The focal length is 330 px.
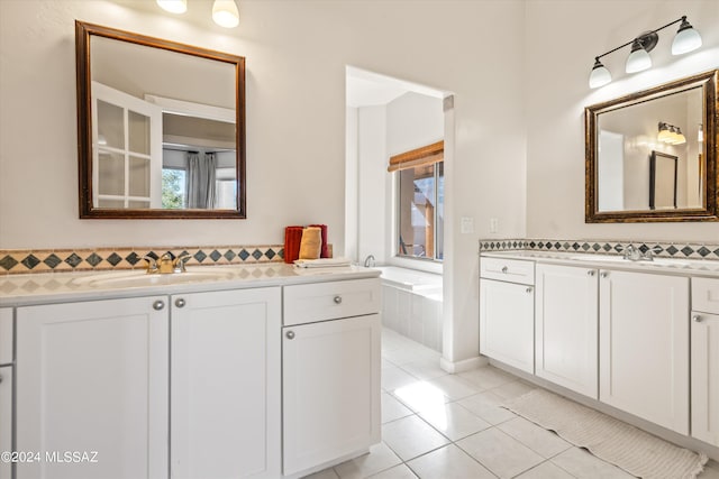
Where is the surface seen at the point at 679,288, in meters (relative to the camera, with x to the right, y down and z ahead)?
(1.54, 0.24, 1.60)

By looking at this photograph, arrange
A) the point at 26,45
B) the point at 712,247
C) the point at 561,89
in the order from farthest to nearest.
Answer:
1. the point at 561,89
2. the point at 712,247
3. the point at 26,45

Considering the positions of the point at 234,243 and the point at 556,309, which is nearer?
the point at 234,243

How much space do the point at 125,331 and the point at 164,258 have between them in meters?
0.46

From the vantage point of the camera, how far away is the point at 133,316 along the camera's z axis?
1.13m

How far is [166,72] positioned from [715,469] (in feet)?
10.4

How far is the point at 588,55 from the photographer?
245 cm

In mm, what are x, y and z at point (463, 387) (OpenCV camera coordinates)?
(720, 1027, 2312)

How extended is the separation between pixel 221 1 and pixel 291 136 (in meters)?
0.68

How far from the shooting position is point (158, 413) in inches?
45.8

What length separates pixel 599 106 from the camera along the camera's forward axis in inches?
93.4

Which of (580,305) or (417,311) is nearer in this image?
(580,305)

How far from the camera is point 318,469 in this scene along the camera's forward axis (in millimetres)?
1490

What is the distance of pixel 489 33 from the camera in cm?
267

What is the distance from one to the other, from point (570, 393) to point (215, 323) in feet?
7.19

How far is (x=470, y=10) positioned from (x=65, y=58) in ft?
8.49

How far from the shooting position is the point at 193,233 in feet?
5.50

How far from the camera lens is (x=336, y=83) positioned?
2.00 metres

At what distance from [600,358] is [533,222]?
1223 mm

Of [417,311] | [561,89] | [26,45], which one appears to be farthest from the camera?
[417,311]

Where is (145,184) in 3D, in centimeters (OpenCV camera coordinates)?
(-100, -26, 157)

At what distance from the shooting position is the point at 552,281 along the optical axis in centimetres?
214

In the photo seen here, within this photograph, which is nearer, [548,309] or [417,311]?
[548,309]
